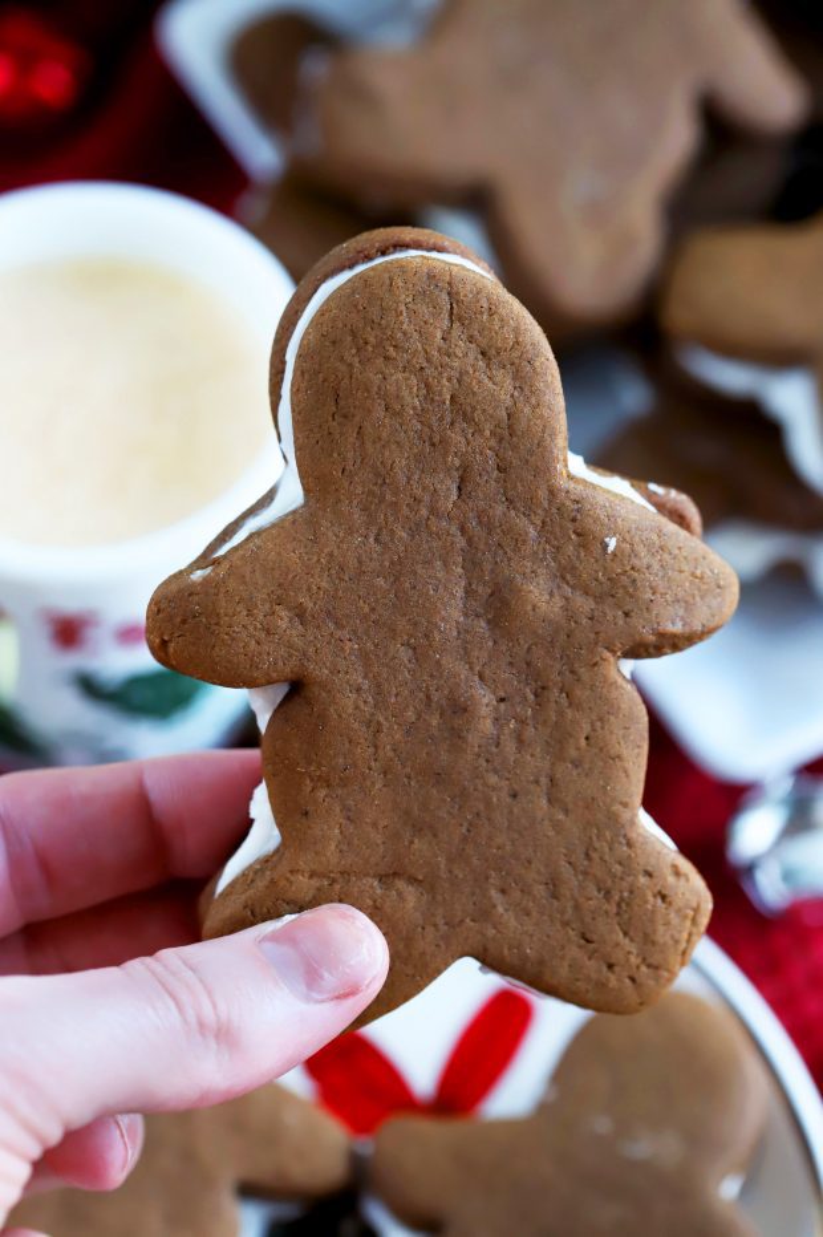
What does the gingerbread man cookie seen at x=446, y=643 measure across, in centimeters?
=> Close to 7.0 centimeters.
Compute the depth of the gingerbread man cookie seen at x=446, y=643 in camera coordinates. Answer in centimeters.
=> The depth is 26.9 centimeters.
